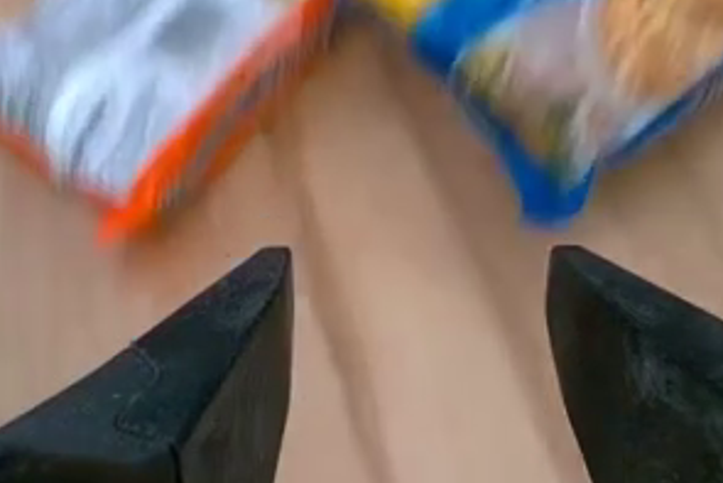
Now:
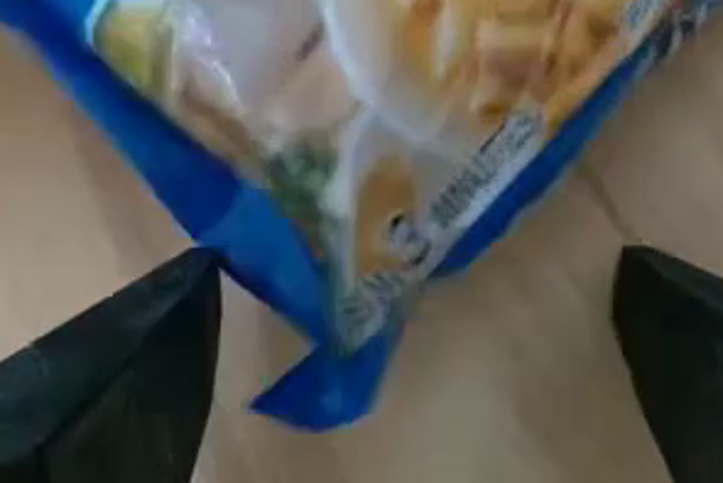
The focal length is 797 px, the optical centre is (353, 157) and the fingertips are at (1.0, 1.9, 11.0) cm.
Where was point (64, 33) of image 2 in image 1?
[441, 60]
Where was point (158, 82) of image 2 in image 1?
[494, 76]
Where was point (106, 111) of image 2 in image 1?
[458, 92]
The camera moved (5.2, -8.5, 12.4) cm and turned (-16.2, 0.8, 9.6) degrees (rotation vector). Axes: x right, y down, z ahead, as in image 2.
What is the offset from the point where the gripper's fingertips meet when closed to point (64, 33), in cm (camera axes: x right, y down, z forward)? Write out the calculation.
In image 1: (441, 60)
Lens distortion: small
Without the rotation = (441, 60) rotated by (16.2, -0.8, -9.6) degrees = (398, -196)
Parallax in x = 398 − 64 = 334 px
Pixels from centre = 398 − 353 = 45 px
Depth = (focal length × move right − pixels from centre × move ahead) ÷ parallax = (797 × 5.2 − 45 × 12.4) ÷ 334 = (4144.4 − 558) ÷ 334 = 3586.4 ÷ 334 = 10.7 cm
Right of the camera = (x − centre x) × depth ÷ focal length = (64 − 353) × 10.7 ÷ 797 = -3.9 cm
Down from the camera = (y − centre y) × depth ÷ focal length = (33 − 157) × 10.7 ÷ 797 = -1.7 cm
Offset = (right, down, depth) − fingertips = (-3.9, -1.7, 10.7) − (1.0, 1.9, 11.0) = (-4.9, -3.6, -0.3) cm
Between the fingers? no
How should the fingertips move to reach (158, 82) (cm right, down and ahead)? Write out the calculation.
In image 1: (494, 76)
Lens distortion: small
Without the rotation = (494, 76) rotated by (16.2, -0.8, -9.6) degrees = (456, -188)
Parallax in x = 456 − 158 = 298 px
Pixels from centre = 456 − 353 = 103 px
Depth = (focal length × move right − pixels from centre × move ahead) ÷ parallax = (797 × 5.2 − 103 × 12.4) ÷ 298 = (4144.4 − 1277.2) ÷ 298 = 2867.2 ÷ 298 = 9.6 cm
Right of the camera = (x − centre x) × depth ÷ focal length = (158 − 353) × 9.6 ÷ 797 = -2.3 cm
Down from the camera = (y − centre y) × depth ÷ focal length = (82 − 157) × 9.6 ÷ 797 = -0.9 cm
Offset = (right, down, depth) − fingertips = (-2.3, -0.9, 9.6) − (1.0, 1.9, 11.0) = (-3.3, -2.8, -1.4) cm
Between the fingers? no
